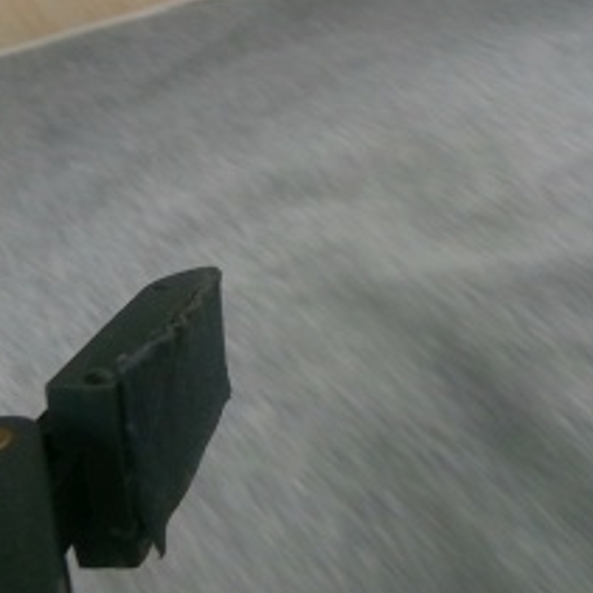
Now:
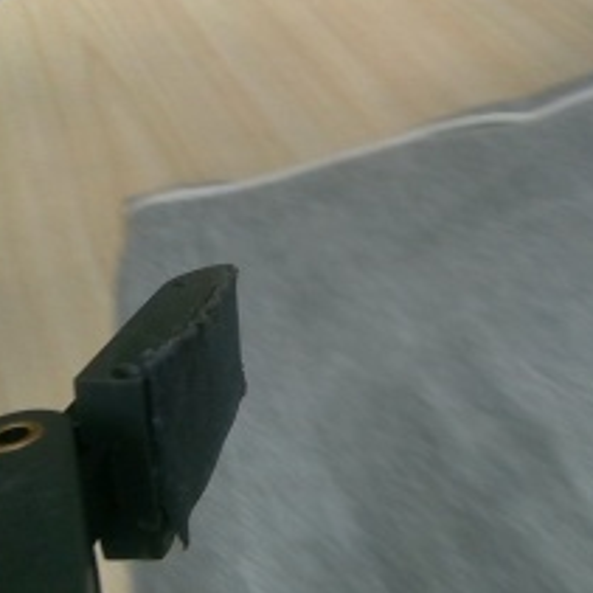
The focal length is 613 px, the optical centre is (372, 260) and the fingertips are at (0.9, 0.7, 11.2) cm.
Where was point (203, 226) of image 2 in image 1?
out of view
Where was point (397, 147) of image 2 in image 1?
[140, 18]
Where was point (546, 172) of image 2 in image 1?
[257, 32]
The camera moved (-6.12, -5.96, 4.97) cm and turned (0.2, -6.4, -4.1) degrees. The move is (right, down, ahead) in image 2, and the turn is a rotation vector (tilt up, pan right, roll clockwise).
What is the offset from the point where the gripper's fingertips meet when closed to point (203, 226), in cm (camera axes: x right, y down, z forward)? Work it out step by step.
Match in image 1: out of view, so can't triangulate
Estimated depth: about 17.1 cm
Right of the camera = (x - centre x) * depth / focal length = (203 - 372) * 17.1 / 613 = -4.7 cm
Down from the camera = (y - centre y) * depth / focal length = (226 - 260) * 17.1 / 613 = -0.9 cm
Offset = (right, down, depth) - fingertips = (-4.7, -0.9, 17.1) - (0.9, 0.7, 11.2) = (-5.6, -1.6, 5.9) cm
If I closed now, would that point be between the fingertips? no
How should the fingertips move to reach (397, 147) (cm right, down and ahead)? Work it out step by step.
Match in image 1: (140, 18)
Lens distortion: small
With the camera's turn undone = (140, 18) rotated by (-0.2, 6.4, 4.1) degrees = (233, 15)
Parallax in x = 233 - 397 = -164 px
Pixels from centre = 233 - 372 = -139 px
Depth = (focal length * move right - pixels from centre * move ahead) / parallax = (613 * (-6.12) - (-139) * 4.97) / (-164) = (-3751.56 - (-690.83)) / (-164) = -3060.73 / (-164) = 18.7 cm
Right of the camera = (x - centre x) * depth / focal length = (397 - 372) * 18.7 / 613 = 0.8 cm
Down from the camera = (y - centre y) * depth / focal length = (147 - 260) * 18.7 / 613 = -3.4 cm
Offset = (right, down, depth) - fingertips = (0.8, -3.4, 18.7) - (0.9, 0.7, 11.2) = (-0.1, -4.1, 7.5) cm
If I closed now, would that point be between the fingertips? no
